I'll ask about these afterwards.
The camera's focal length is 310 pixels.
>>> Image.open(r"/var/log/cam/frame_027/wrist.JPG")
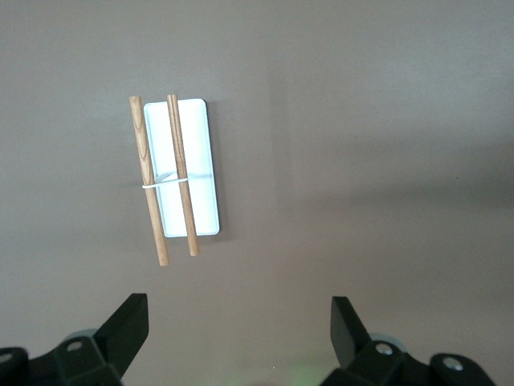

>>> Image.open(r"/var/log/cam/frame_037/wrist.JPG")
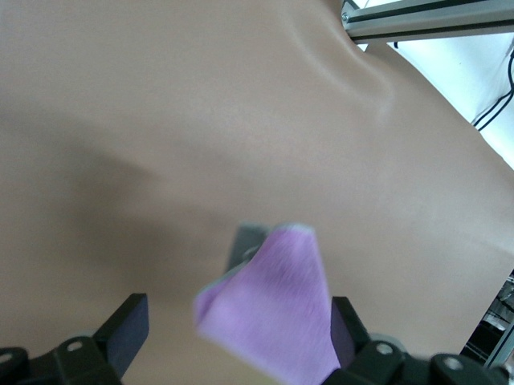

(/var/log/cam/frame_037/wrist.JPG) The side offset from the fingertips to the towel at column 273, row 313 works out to 0.8 inches to the right.
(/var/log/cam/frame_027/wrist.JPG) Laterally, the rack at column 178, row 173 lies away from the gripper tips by 4.2 inches to the left.
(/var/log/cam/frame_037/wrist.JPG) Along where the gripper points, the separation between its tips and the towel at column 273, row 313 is 2.0 inches.
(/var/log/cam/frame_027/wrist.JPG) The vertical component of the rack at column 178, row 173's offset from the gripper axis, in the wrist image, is 2.8 inches up.
